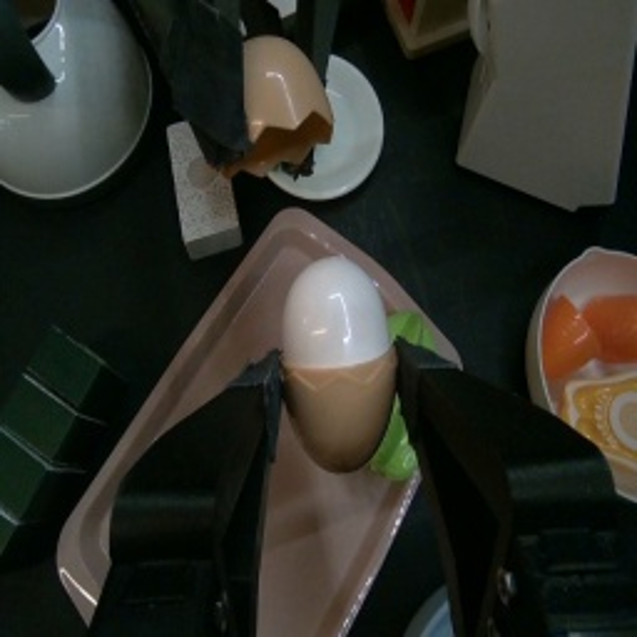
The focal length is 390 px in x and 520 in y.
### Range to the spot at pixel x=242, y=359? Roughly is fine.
10 inches.

